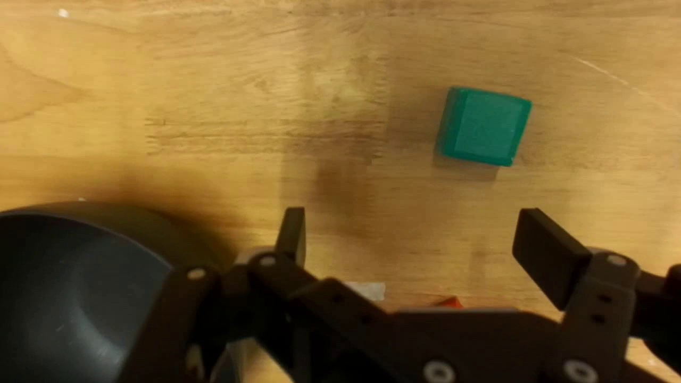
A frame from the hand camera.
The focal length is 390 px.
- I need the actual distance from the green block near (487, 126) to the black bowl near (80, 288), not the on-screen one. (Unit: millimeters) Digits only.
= 274
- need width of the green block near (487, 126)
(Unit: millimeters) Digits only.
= 40
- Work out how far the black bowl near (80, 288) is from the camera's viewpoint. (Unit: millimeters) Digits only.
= 262
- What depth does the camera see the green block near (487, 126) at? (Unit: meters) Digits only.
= 0.191
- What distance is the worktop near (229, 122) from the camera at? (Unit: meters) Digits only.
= 0.227
